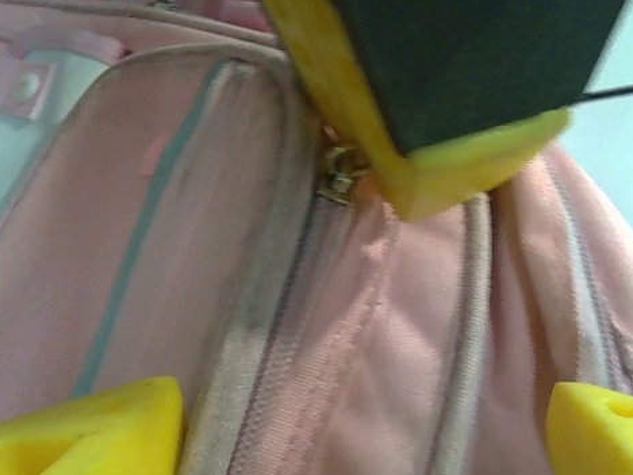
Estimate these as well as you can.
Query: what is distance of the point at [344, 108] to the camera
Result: 9.8 cm
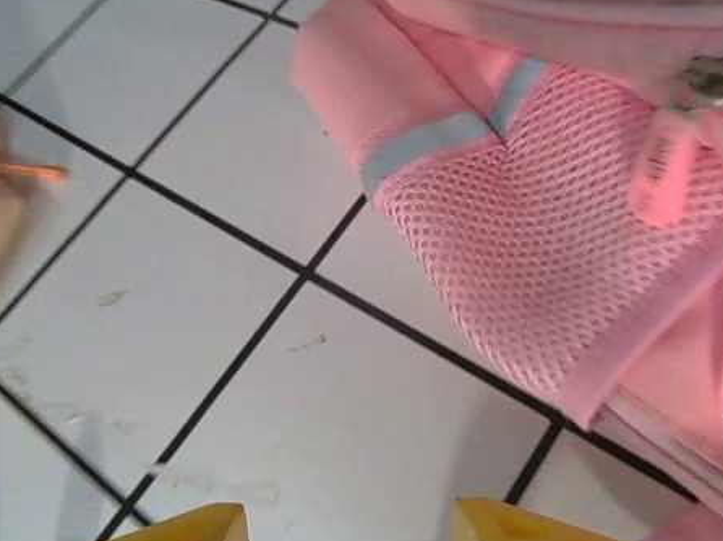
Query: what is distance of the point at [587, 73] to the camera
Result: 17.6 cm
